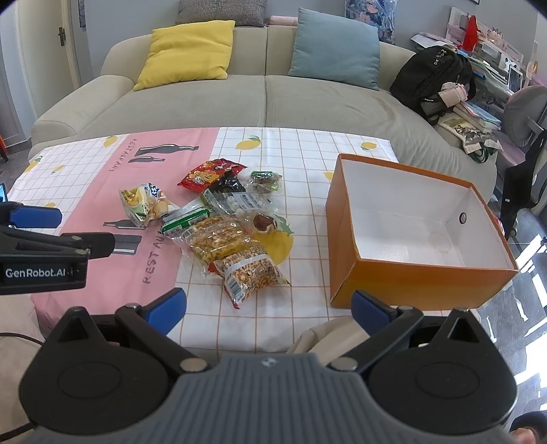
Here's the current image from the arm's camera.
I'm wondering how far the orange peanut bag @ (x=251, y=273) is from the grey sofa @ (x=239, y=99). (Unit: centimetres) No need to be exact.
About 74 centimetres
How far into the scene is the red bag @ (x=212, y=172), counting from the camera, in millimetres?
About 493 millimetres
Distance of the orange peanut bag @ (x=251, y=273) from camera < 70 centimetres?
Yes
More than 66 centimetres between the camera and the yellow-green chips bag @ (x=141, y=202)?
No
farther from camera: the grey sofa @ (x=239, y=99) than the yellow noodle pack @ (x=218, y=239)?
Yes
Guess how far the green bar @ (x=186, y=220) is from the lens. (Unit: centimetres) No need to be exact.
About 41 centimetres
